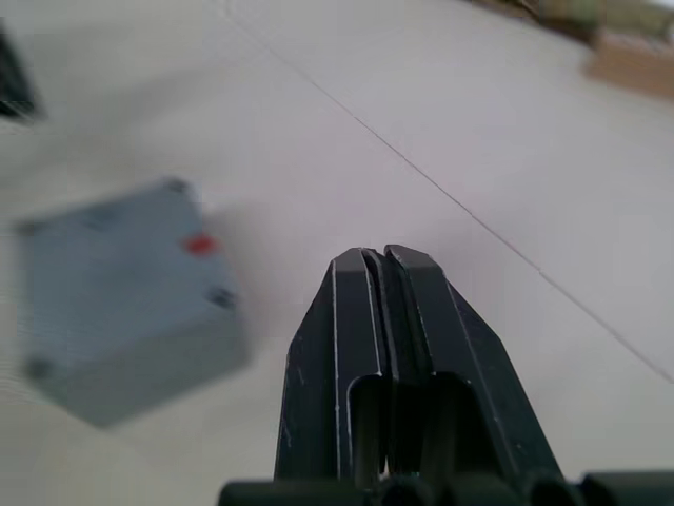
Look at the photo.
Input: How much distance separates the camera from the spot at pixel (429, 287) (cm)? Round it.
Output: The camera is 7 centimeters from the spot at pixel (429, 287).
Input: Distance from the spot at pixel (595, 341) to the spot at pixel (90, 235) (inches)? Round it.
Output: They're about 9 inches apart.
